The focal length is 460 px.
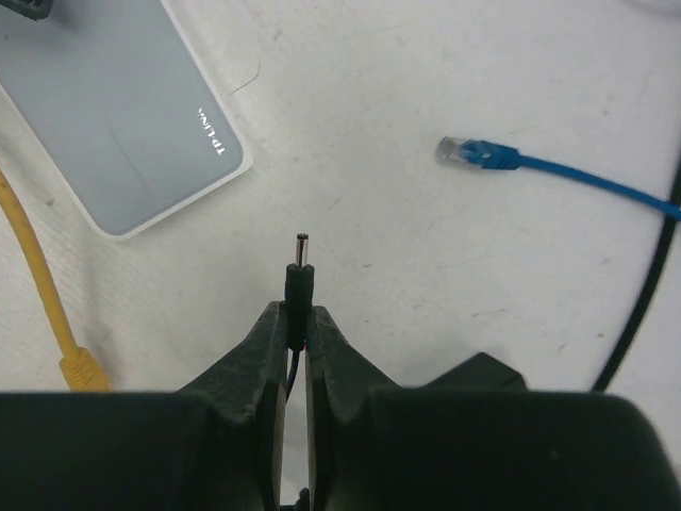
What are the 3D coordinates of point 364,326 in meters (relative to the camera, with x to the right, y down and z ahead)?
(0.012, 0.036, 0.240)

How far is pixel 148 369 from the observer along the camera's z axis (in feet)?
0.684

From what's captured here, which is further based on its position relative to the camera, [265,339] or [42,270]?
[42,270]

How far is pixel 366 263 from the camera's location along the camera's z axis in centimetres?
23.5

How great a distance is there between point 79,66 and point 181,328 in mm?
120

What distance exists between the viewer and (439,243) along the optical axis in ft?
0.809

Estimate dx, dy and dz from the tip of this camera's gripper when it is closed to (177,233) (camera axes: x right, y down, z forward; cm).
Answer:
(-5.9, -2.8, 5.4)

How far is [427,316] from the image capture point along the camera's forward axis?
0.251 m

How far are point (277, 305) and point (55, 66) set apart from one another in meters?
0.139

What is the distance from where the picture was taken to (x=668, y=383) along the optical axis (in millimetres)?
318

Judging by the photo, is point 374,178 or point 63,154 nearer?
point 63,154

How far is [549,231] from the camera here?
26.8 cm

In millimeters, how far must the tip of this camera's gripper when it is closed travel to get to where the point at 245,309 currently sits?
77

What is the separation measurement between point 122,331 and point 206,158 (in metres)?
0.088

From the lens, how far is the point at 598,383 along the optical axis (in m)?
0.297

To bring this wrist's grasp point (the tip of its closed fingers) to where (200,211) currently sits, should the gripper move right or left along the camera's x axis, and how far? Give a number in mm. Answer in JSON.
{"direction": "left", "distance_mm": 49}

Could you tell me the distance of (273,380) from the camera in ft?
0.304

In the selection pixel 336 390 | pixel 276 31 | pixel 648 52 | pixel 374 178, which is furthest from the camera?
pixel 648 52

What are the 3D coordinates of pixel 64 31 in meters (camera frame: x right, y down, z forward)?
(-0.111, -0.090, 0.176)

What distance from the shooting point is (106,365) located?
20.2 cm

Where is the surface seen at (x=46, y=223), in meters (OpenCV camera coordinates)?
(-0.124, -0.014, 0.185)

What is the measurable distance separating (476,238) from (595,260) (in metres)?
0.083

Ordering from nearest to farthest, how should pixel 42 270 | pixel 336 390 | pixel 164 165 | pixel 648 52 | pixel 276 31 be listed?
pixel 336 390 → pixel 42 270 → pixel 164 165 → pixel 276 31 → pixel 648 52

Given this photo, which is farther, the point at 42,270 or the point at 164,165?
the point at 164,165

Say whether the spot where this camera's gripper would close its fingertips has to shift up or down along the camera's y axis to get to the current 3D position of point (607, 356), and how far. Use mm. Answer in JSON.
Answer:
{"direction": "down", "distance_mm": 44}

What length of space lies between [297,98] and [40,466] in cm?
20.2
